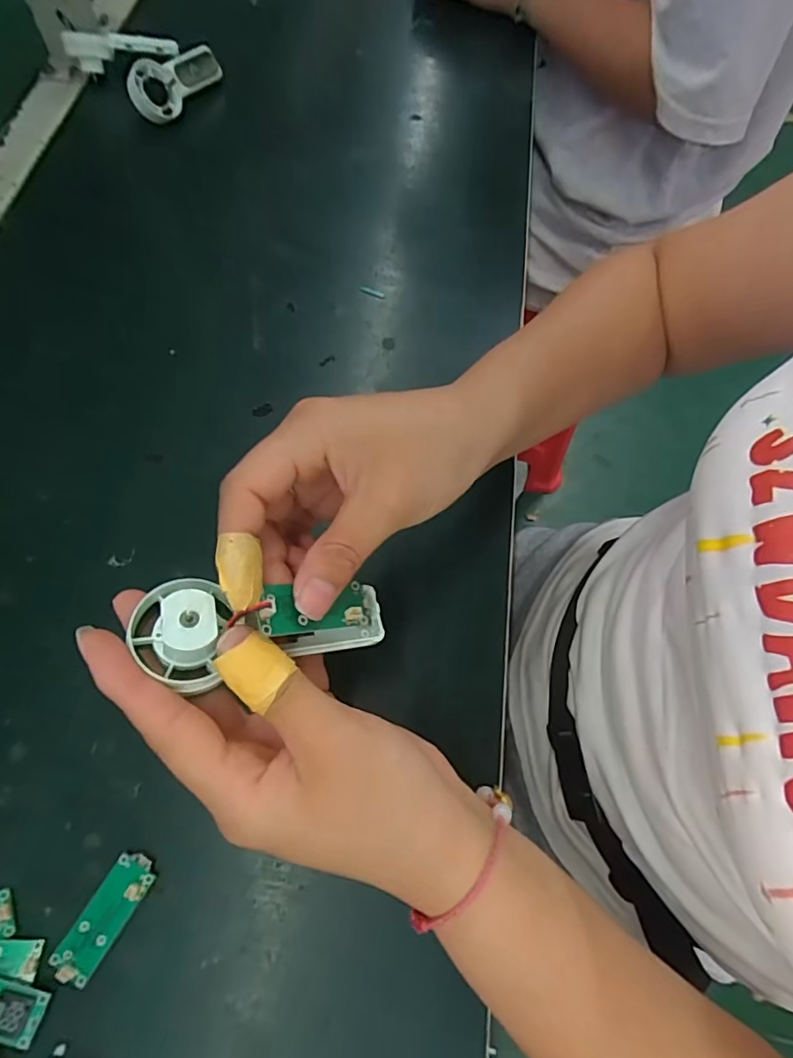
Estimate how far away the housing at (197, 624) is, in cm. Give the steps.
Endpoints: (130, 654), (372, 587)
True size ≈ 9.0 cm
Size in pixels = √((372 - 130)² + (654 - 587)²) = 251 px
Focal length ≈ 530 px
Distance from the camera = focal length · true size / size in pixels = 530 · 9.0 / 251 = 19.0 cm
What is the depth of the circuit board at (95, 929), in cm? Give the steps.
Endpoints: (147, 857), (59, 983)
True size ≈ 6.8 cm
Size in pixels = √((147 - 59)² + (983 - 857)²) = 154 px
Distance from the camera = focal length · true size / size in pixels = 530 · 6.8 / 154 = 23.4 cm
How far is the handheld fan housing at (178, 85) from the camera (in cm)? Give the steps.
Endpoints: (136, 110), (208, 46)
True size ≈ 8.3 cm
Size in pixels = √((208 - 136)² + (110 - 46)²) = 96 px
Distance from the camera = focal length · true size / size in pixels = 530 · 8.3 / 96 = 45.8 cm
